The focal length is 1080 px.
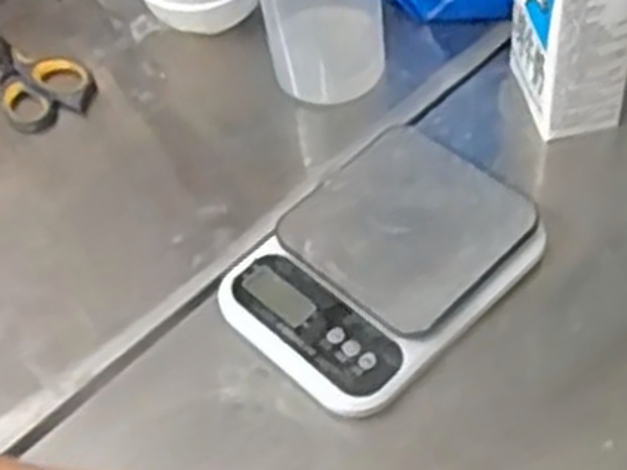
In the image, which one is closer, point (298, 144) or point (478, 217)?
point (478, 217)

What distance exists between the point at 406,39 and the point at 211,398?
355 mm

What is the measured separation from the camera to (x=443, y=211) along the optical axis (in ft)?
2.420

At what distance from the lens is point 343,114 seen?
2.771ft

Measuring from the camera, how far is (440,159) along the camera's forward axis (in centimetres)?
76.5

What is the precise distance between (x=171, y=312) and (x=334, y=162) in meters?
0.162

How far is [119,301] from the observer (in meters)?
0.755

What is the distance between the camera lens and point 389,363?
687mm

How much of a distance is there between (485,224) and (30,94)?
0.396 metres

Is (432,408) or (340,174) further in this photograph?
(340,174)

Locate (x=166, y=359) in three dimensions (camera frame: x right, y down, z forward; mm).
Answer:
(-98, 83, 727)

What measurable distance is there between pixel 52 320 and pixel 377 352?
0.756 ft

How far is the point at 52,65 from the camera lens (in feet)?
2.942

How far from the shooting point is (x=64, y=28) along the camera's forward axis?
94.5cm

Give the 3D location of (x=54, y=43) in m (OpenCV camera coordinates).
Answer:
(-0.222, -0.164, 0.935)

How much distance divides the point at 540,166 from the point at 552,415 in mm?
210

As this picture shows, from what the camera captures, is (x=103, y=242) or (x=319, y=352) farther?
(x=103, y=242)

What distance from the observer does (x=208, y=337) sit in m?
0.733

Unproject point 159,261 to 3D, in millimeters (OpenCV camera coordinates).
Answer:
(-110, 19, 777)

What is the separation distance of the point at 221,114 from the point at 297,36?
8.6 centimetres

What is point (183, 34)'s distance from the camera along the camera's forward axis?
906mm
